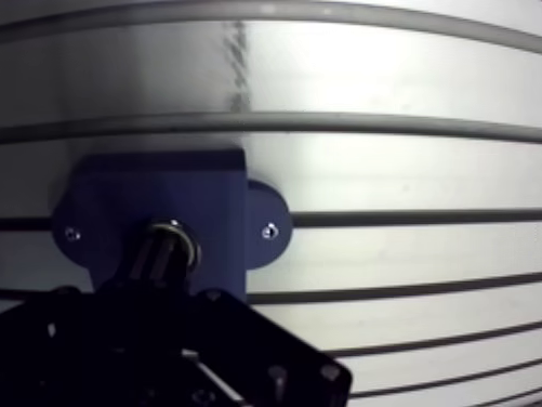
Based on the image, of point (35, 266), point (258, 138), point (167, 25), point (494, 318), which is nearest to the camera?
point (167, 25)

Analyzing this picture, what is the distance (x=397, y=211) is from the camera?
0.701 ft

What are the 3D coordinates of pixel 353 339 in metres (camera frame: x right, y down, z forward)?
(0.053, 0.085, 0.249)

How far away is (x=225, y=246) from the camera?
0.587ft

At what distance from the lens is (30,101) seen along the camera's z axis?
0.16 m

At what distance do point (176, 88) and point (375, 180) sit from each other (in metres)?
0.10

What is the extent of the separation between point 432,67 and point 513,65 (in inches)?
1.95

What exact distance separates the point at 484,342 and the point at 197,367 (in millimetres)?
257

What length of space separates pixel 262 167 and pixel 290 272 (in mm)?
62

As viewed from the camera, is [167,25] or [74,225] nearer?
[167,25]

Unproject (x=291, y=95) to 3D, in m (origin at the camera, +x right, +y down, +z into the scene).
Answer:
(0.009, -0.047, 0.176)

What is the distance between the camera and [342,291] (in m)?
0.24

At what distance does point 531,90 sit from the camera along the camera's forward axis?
7.21 inches

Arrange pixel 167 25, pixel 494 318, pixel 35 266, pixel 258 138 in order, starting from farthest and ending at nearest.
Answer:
pixel 494 318 → pixel 35 266 → pixel 258 138 → pixel 167 25

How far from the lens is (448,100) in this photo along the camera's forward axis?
0.18 meters

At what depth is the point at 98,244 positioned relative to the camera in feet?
0.57

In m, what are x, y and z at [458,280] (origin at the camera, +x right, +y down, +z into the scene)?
(0.120, 0.048, 0.241)

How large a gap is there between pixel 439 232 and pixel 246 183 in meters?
0.12

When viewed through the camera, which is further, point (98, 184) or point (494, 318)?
point (494, 318)

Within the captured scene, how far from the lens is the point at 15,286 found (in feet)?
0.69

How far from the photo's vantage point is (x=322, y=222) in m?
0.21

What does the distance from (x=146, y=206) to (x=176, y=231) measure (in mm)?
16

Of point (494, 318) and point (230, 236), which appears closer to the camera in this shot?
point (230, 236)
